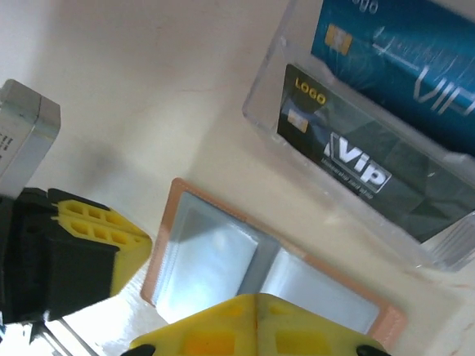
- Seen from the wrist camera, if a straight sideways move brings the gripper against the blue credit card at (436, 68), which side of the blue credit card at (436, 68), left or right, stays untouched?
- Right
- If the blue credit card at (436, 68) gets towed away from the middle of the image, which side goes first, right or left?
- Right
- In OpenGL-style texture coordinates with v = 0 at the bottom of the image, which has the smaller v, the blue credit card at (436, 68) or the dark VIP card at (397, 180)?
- The dark VIP card
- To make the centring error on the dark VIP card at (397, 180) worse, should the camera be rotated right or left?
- Left
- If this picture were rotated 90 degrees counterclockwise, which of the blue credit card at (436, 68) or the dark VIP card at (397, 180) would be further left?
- The blue credit card
